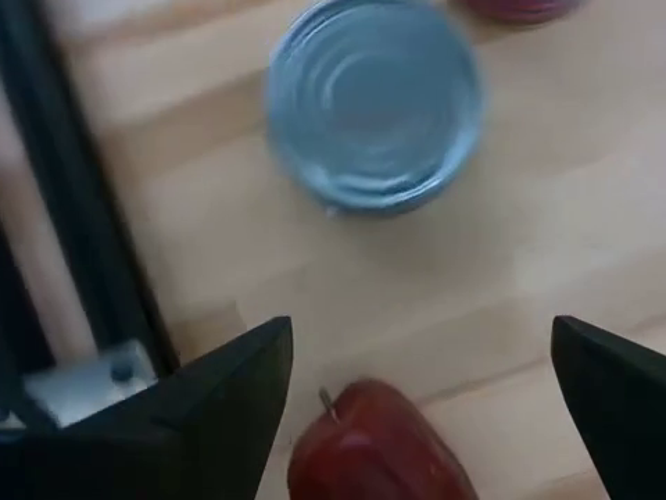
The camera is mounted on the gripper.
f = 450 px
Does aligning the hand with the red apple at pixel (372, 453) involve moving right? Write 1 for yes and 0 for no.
0
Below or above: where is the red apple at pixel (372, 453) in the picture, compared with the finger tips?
below
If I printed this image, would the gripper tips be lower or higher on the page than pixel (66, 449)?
higher
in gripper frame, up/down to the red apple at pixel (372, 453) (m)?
down: 0.065 m
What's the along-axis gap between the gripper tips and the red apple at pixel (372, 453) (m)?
0.028 m
